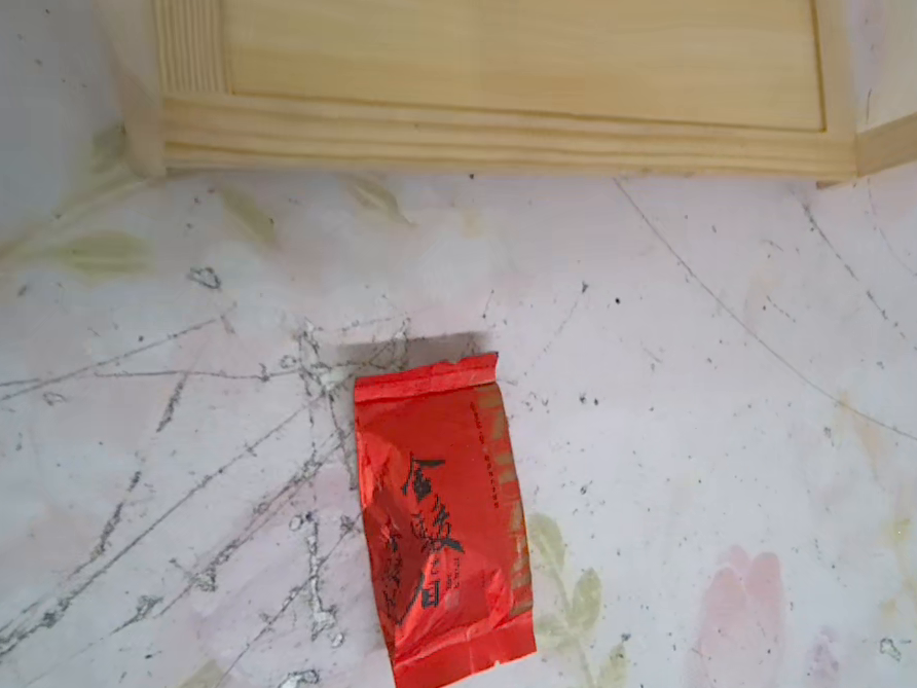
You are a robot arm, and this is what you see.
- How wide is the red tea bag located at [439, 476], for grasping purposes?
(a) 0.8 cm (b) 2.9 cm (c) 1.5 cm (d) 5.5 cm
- (d)
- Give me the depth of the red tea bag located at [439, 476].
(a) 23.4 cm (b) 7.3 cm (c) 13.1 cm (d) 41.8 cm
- (a)
